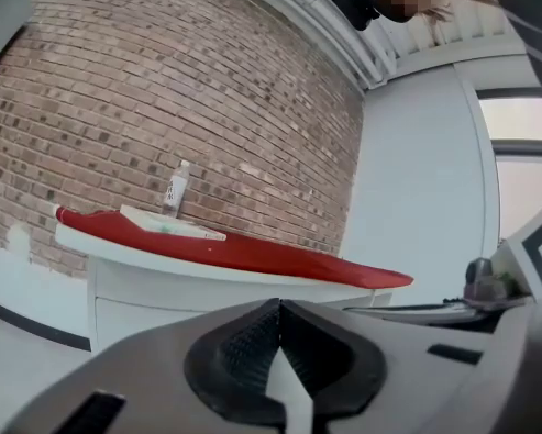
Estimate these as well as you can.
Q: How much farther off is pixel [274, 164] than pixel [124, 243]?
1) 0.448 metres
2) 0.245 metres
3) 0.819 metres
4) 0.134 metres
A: 3
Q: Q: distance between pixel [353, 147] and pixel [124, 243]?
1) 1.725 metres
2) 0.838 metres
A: 1
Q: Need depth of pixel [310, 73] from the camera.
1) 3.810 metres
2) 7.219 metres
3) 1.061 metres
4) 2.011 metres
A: 3
